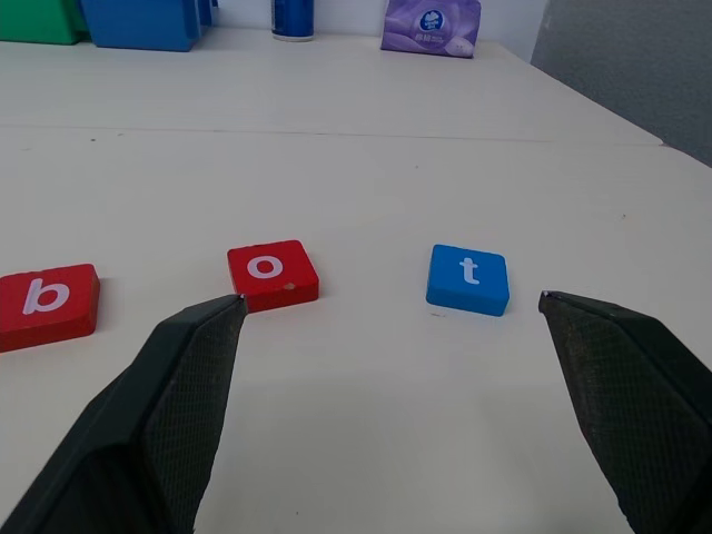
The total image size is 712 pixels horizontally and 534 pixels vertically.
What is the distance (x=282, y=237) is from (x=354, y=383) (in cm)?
9.1

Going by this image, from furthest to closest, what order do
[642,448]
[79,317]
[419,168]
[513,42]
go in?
[513,42]
[419,168]
[79,317]
[642,448]

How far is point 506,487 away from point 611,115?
0.415 metres

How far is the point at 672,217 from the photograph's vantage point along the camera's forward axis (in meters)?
0.256

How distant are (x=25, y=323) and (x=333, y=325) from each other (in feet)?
0.345

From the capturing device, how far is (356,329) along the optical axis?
0.166 meters

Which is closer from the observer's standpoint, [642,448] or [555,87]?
[642,448]

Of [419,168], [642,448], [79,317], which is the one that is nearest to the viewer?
[642,448]

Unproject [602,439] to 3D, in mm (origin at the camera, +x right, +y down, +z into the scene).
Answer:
(46, 32, 79)

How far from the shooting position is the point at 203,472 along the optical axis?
76mm

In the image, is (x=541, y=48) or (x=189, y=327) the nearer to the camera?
(x=189, y=327)

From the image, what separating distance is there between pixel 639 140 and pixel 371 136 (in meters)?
0.232

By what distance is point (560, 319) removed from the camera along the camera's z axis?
9.6cm

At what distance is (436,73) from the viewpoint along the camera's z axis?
0.483 metres

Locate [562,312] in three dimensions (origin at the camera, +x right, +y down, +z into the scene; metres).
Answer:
(0.046, 0.010, 0.095)

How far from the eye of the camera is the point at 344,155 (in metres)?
0.290

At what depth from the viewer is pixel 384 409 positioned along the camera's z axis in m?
0.136

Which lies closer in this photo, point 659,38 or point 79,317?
point 79,317

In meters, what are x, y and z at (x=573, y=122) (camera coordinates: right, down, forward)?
(0.199, -0.128, 0.387)

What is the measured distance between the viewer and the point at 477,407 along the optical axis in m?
0.139

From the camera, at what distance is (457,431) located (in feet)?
0.432

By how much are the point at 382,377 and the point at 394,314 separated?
3.4cm

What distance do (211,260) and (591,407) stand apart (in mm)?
155
